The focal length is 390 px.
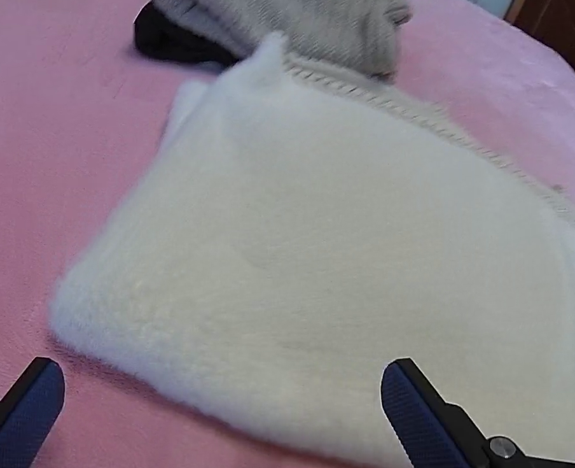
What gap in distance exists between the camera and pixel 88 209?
0.21 m

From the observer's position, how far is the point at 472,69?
58.5cm

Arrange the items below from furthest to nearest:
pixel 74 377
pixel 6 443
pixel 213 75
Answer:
pixel 213 75 > pixel 74 377 > pixel 6 443

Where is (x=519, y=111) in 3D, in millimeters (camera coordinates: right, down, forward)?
(386, -197, 534)

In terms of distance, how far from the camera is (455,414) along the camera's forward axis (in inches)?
3.22

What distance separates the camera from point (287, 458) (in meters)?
0.17

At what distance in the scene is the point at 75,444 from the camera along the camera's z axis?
137mm

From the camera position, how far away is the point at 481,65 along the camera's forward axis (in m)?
0.62

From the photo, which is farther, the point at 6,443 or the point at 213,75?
the point at 213,75

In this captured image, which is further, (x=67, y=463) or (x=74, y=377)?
(x=74, y=377)

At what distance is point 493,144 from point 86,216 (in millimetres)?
435

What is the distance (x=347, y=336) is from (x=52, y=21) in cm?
46.9

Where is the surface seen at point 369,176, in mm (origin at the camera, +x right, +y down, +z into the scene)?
(59, -41, 274)

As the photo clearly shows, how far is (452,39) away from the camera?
67.5cm

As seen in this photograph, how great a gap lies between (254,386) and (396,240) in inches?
5.22

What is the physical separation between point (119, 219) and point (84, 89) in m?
0.18

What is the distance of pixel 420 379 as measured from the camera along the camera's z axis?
0.10 metres

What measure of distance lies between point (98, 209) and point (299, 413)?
16.4cm

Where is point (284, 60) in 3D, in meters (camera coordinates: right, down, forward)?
(0.002, -0.147, 0.310)

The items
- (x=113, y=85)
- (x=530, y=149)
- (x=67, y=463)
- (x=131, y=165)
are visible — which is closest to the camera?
(x=67, y=463)

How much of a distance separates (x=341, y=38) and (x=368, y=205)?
0.17 m

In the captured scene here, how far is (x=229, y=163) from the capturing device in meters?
0.24

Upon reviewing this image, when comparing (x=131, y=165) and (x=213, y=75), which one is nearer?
(x=131, y=165)
